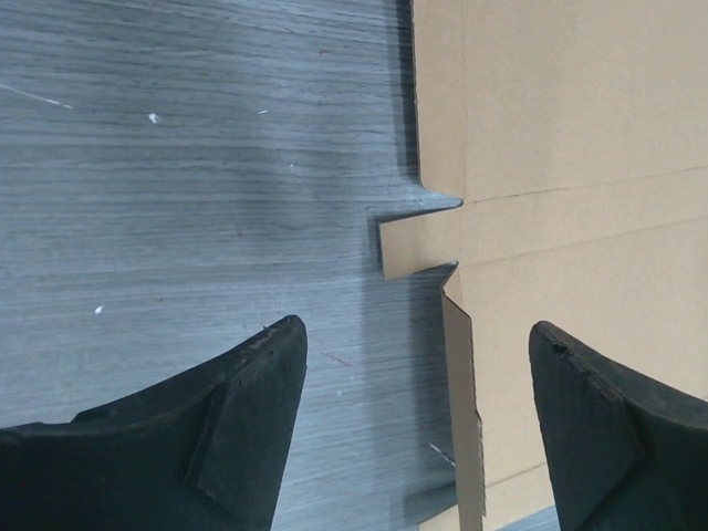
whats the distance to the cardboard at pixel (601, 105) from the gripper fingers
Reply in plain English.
From the end effector fingertips to the cardboard at pixel (601, 105) it is 15.9 cm.
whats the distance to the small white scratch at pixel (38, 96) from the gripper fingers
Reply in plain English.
From the end effector fingertips to the small white scratch at pixel (38, 96) it is 14.0 cm.
